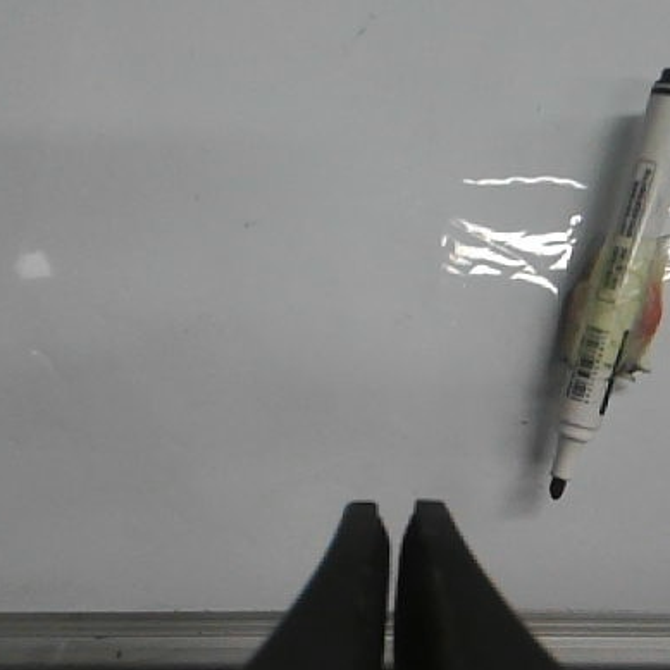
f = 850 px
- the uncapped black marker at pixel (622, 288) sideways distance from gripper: 7 centimeters right
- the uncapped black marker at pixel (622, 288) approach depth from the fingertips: 14 centimeters
